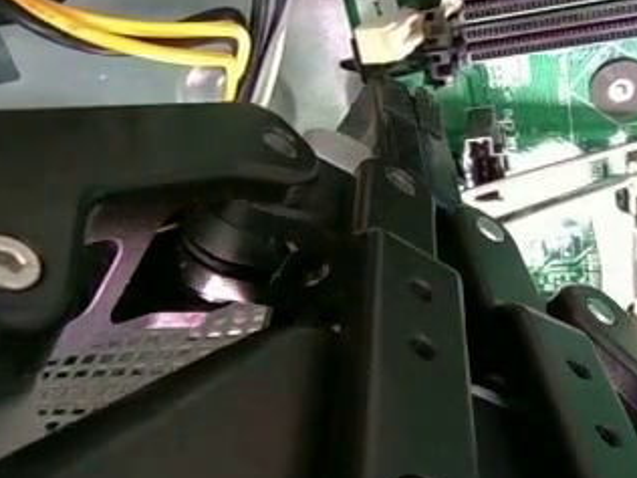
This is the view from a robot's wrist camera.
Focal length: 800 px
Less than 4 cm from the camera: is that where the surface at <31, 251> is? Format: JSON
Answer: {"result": false}
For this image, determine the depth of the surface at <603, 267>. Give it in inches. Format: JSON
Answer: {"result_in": 7.2}
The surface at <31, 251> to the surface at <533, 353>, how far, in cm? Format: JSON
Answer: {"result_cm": 6.1}
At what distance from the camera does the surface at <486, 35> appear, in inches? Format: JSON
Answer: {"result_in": 5.9}
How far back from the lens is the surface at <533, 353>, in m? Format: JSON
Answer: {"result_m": 0.101}
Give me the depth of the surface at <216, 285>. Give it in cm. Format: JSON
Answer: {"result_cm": 11.5}
